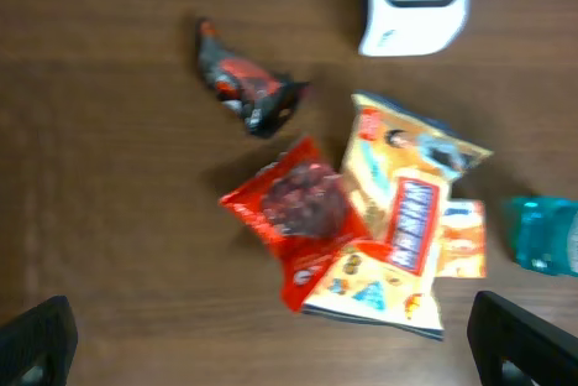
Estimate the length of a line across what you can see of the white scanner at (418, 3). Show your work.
Actual size ≈ 9.5 cm
Edges: (367, 3), (468, 3)
Size in pixels = 468 − 367 = 101 px
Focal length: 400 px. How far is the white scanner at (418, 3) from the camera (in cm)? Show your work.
Distance from the camera = focal length × actual size / size in pixels = 400 × 9.5 / 101 = 37.6 cm
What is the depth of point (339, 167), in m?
0.418
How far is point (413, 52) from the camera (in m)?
0.421
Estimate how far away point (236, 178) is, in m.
0.411
